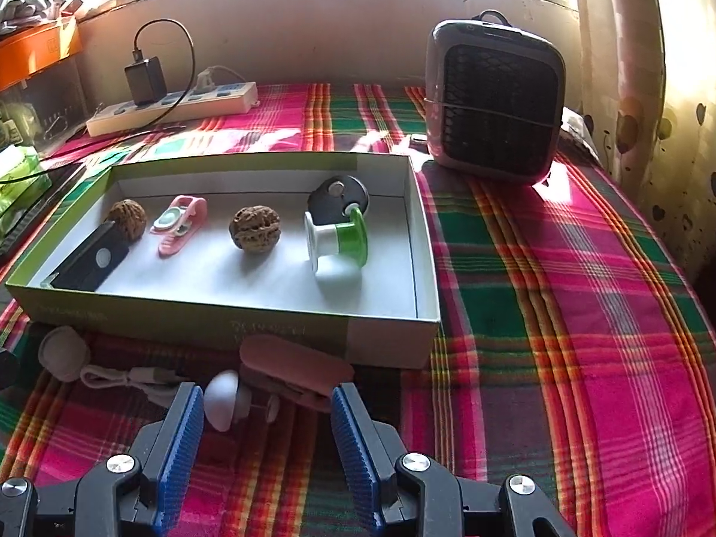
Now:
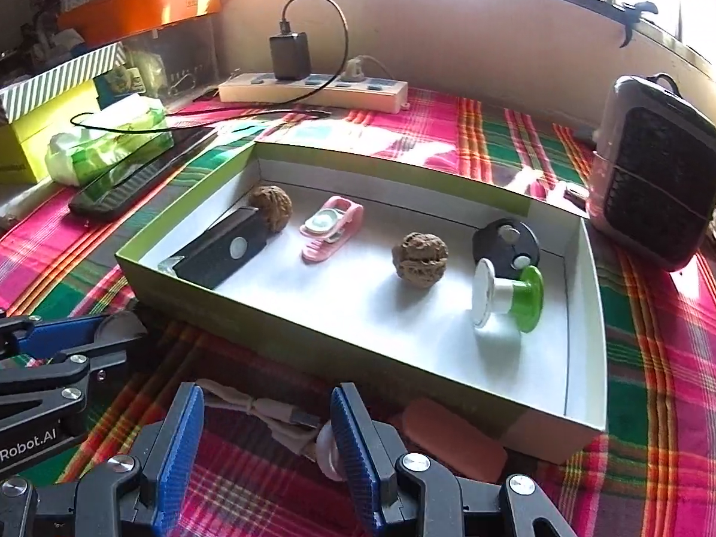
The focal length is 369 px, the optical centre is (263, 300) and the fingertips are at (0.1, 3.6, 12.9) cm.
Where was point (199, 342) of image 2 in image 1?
[85, 341]
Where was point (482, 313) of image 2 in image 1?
[314, 258]
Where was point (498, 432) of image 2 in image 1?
[342, 351]
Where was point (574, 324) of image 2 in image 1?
[414, 249]
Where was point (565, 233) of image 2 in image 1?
[397, 175]
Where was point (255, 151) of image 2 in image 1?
[113, 175]
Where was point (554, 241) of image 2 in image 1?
[386, 185]
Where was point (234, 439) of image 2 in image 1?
[121, 410]
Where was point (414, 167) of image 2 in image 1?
[250, 154]
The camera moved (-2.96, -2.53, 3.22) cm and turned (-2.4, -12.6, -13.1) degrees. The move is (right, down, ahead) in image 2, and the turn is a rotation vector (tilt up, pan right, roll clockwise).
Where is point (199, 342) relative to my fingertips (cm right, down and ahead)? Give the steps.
Same point in image 1: (85, 341)
Lens distortion: large, but it mostly cancels out here
Corrected for the turn = (85, 341) rotated by (2.4, 12.6, 13.1) degrees = (174, 294)
Shift in y = 294 − 342 = -48 px
Pixels from centre = 294 − 300 = -6 px
Depth = (focal length × move down − pixels from centre × move ahead) ÷ shift = (369 × (-2.53) − (-6) × 3.22) ÷ (-48) = (-933.57 − (-19.32)) ÷ (-48) = -914.25 ÷ (-48) = 19.0 cm
Right of the camera = (x − centre x) × depth ÷ focal length = (199 − 263) × 19.0 ÷ 369 = -3.3 cm
Down from the camera = (y − centre y) × depth ÷ focal length = (342 − 300) × 19.0 ÷ 369 = 2.2 cm
Offset = (right, down, depth) − fingertips = (-3.3, 2.2, 19.0) − (0.1, 3.6, 12.9) = (-3.4, -1.4, 6.1) cm
Between the fingers? no
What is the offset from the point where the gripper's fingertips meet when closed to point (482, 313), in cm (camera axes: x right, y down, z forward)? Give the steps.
Same point in image 1: (314, 258)
Lens distortion: too large to triangulate
Depth ≈ 14.9 cm
Right of the camera ≈ 10.1 cm
Down from the camera ≈ 0.6 cm
Offset = (right, down, depth) − fingertips = (10.1, 0.6, 14.9) − (0.1, 3.6, 12.9) = (10.0, -3.0, 2.0) cm
Between the fingers? no
